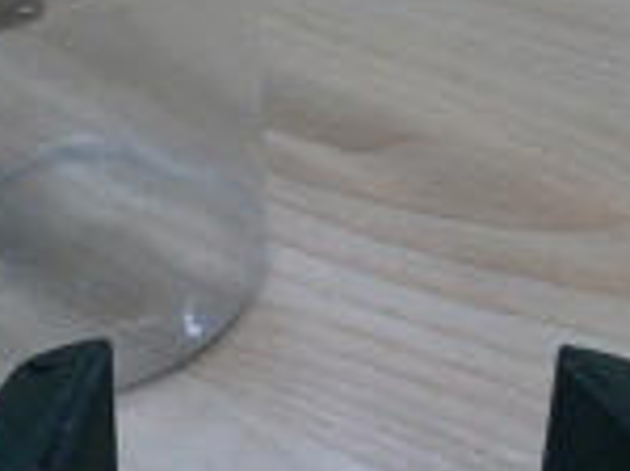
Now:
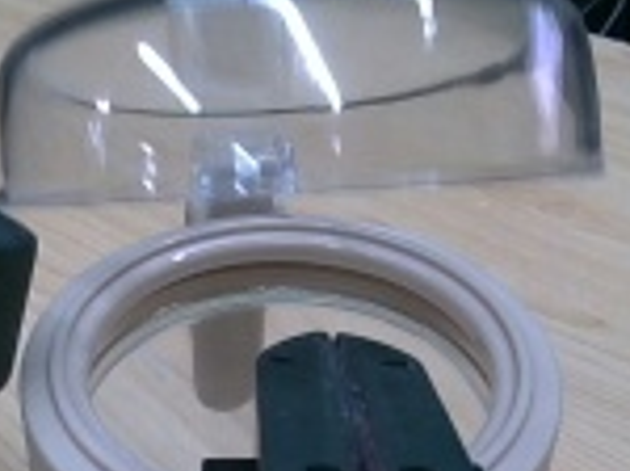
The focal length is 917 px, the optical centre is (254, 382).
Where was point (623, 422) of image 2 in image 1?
[443, 1]
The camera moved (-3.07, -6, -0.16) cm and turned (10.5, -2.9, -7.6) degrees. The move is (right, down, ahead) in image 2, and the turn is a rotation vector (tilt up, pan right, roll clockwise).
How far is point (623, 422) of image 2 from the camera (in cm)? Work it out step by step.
Same point in image 1: (443, 1)
Lens distortion: small
With the camera's turn undone = (443, 1) rotated by (-10.5, 2.9, 7.6) degrees = (516, 212)
Disparity in y = 212 - 422 = -210 px
Pixels from centre = 212 - 382 = -170 px
Depth = (focal length * move down - pixels from centre * move ahead) / disparity = (917 * (-6) - (-170) * (-0.16)) / (-210) = (-5502 - 27.2) / (-210) = -5529.2 / (-210) = 26.3 cm
